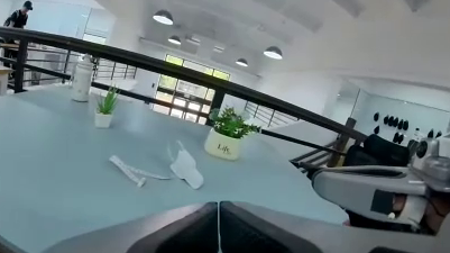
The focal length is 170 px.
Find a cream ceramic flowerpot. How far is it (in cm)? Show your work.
Position in the image: (220, 146)
Edge pixels: (206, 140), (239, 152)
Apparent size = √((239 - 206)² + (152 - 140)²) = 35 px
True size ≈ 11.7 cm
Distance from the camera = focal length × true size / apparent size = 170 × 11.7 / 35 = 56.8 cm
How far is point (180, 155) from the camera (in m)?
0.38
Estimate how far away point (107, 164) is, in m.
0.32
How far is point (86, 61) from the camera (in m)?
0.57
